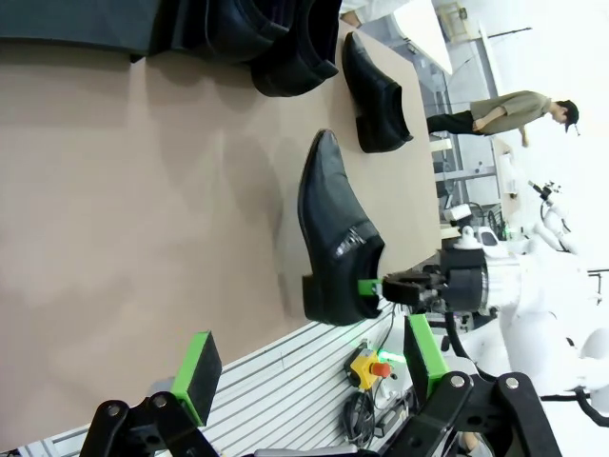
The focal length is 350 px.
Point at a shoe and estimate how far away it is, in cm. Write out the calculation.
Position in the image: (345, 245)
Edges: (335, 137), (347, 324)
Size in the image = √((347 − 335)² + (324 − 137)²) = 187 px
Actual size ≈ 25.3 cm
Depth = focal length × actual size ÷ size in the image = 350 × 25.3 ÷ 187 = 47.4 cm
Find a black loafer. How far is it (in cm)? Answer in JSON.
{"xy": [223, 30], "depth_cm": 28.7}
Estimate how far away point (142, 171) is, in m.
0.35
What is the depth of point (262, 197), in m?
0.48
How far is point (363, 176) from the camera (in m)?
0.69
